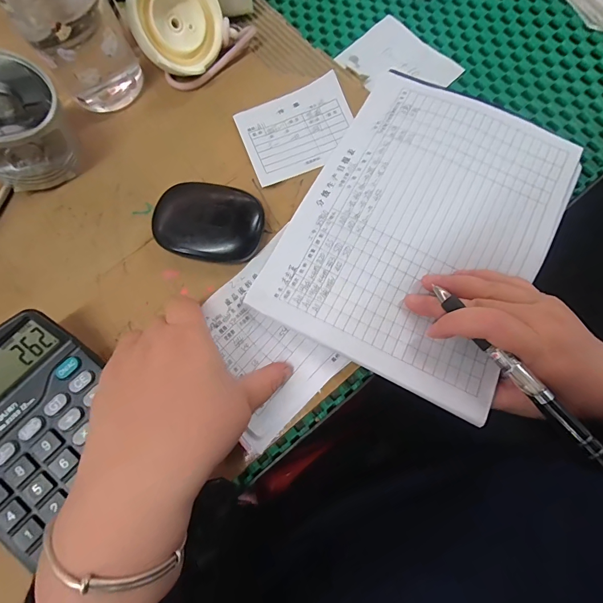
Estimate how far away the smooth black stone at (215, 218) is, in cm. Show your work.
Opposite edges: (151, 223), (265, 223)
Real span ≈ 9.3 cm
Span in pixels = 265 − 151 = 114 px
Focal length ≈ 350 px
Depth = focal length × real span ÷ span in pixels = 350 × 9.3 ÷ 114 = 28.6 cm
